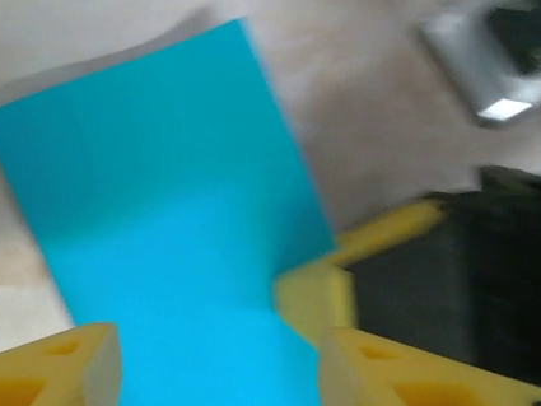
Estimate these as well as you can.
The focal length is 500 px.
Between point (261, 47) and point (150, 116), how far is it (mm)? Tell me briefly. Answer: Just about 56 mm.
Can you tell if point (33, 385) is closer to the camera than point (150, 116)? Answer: yes
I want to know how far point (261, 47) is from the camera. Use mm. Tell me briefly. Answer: Estimated at 195 mm.
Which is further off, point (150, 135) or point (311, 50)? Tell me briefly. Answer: Looks like point (311, 50).
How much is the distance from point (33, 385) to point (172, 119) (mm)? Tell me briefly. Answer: I get 114 mm.
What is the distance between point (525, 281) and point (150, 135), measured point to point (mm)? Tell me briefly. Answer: Somewhere around 122 mm.
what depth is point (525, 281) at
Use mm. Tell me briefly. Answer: 150 mm from the camera.
